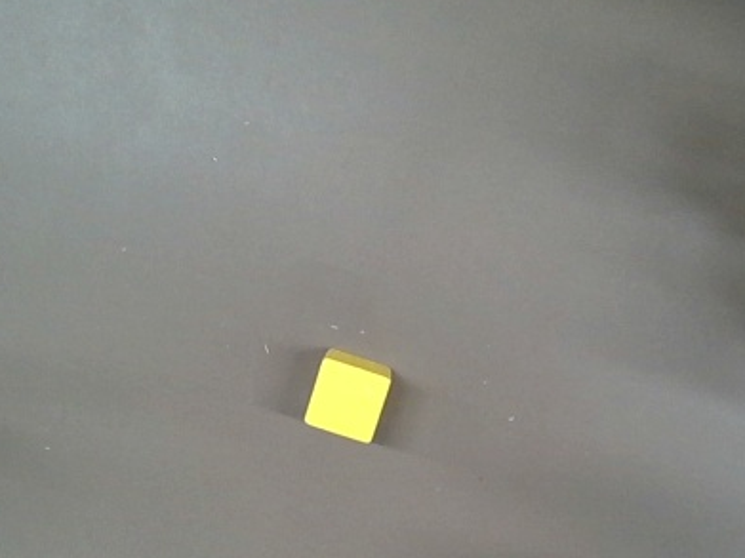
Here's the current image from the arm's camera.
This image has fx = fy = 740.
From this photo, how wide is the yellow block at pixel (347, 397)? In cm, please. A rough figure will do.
5 centimeters.
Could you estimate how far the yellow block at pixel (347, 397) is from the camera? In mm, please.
513 millimeters.
